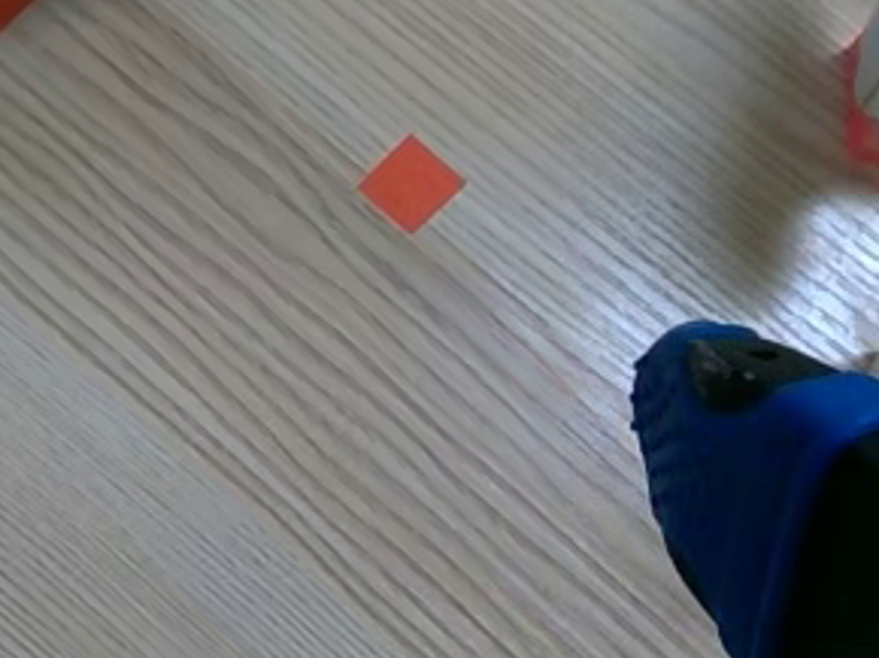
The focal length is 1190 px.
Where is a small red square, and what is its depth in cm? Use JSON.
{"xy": [413, 180], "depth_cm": 31.1}
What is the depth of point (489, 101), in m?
0.32
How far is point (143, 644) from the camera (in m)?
0.28
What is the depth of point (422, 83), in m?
0.32
